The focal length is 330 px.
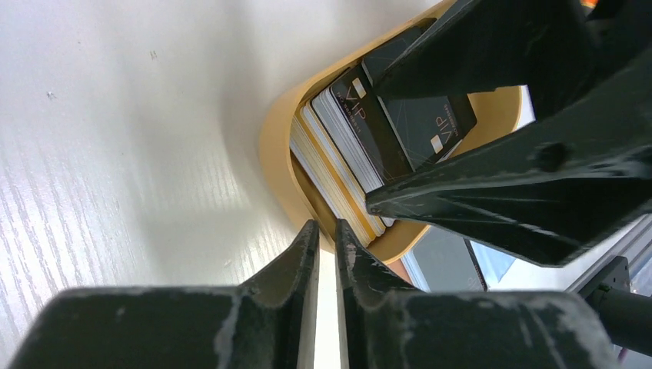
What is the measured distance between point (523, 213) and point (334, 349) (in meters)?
0.143

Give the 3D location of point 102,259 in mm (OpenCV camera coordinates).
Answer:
(-98, 32, 142)

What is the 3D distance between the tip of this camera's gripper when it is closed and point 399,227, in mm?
59

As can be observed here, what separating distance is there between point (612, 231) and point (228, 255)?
0.155m

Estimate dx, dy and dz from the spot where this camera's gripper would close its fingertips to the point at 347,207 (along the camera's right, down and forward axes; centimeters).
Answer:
(1.1, -0.7, 2.7)

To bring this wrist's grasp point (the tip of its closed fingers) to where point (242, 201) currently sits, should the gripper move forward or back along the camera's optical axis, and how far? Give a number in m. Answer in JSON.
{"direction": "forward", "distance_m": 0.024}

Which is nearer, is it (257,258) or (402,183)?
(402,183)

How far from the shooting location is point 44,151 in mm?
131

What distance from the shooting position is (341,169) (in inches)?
6.82

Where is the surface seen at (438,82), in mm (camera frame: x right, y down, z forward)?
(55, -52, 169)

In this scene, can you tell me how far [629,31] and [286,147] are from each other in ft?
0.387

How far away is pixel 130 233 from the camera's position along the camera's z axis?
5.78 inches

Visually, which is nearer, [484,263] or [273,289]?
[273,289]

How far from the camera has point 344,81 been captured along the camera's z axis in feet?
0.561

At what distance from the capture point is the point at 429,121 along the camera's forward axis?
21.3cm

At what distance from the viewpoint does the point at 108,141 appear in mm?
142

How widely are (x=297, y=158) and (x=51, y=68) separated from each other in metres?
0.105

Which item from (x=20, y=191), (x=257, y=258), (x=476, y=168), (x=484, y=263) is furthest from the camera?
(x=484, y=263)

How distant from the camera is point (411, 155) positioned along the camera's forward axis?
0.205 metres

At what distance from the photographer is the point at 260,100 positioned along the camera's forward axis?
177 mm

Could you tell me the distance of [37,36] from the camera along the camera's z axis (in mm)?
129

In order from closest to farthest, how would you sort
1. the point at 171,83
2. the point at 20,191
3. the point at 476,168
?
1. the point at 476,168
2. the point at 20,191
3. the point at 171,83

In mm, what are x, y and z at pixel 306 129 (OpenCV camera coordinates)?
(-12, -27, 161)

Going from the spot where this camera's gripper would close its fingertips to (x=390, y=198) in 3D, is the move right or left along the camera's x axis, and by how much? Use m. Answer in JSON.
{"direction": "right", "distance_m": 0.025}

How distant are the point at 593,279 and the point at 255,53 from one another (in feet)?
1.526

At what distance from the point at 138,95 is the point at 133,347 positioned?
14.6 cm

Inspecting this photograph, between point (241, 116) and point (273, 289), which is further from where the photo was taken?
point (241, 116)
